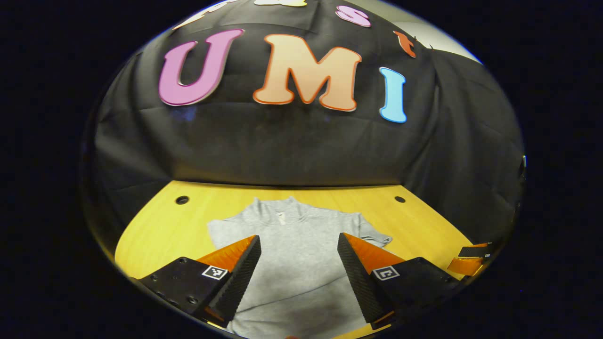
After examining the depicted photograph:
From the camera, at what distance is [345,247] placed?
0.120 m

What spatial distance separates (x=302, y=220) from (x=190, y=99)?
0.532m

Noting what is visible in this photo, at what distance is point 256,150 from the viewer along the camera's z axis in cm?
45.1

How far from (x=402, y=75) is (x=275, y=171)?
66.9 cm

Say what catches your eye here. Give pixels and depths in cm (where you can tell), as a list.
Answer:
- grey zip-neck garment (297, 245): 30.5 cm
- yellow table (160, 230)

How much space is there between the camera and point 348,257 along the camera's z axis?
105mm

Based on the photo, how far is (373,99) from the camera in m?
0.417

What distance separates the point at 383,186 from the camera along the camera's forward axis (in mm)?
652

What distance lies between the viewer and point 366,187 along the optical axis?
0.629m

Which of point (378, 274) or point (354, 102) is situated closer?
point (378, 274)

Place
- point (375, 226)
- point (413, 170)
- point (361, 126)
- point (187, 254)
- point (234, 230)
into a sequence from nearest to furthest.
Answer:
point (187, 254) < point (234, 230) < point (375, 226) < point (361, 126) < point (413, 170)

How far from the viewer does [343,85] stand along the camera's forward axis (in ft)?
1.261

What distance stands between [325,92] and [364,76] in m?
0.167

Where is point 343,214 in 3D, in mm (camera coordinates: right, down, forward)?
(121, 137, 411)

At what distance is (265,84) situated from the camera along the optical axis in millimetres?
349

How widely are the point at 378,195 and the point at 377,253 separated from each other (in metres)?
0.547

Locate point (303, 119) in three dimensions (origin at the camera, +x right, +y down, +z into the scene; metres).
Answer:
(0.007, -0.181, 0.426)
